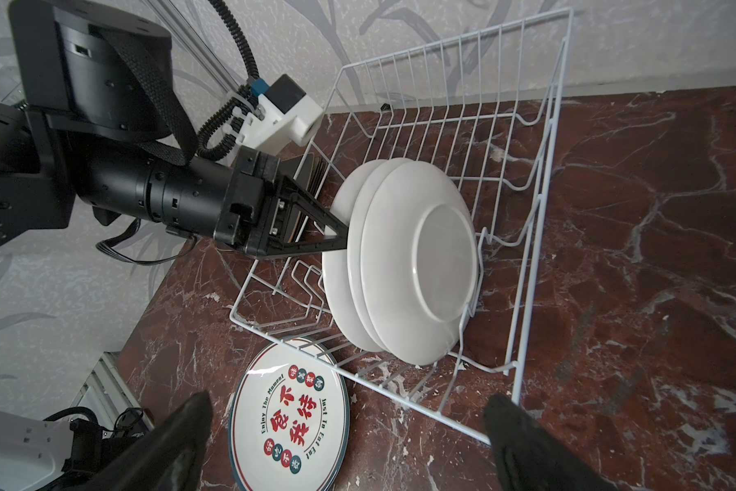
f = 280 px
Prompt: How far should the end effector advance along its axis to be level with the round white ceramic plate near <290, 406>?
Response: Depth-wise, along the approach, the round white ceramic plate near <290, 406> lies in front of the fingers by 0.20 m.

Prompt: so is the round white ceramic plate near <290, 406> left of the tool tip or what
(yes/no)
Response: yes

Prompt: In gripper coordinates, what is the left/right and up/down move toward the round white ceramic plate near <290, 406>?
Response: To center the round white ceramic plate near <290, 406> on the tool axis, the gripper moves 0.07 m left and 0.28 m down.

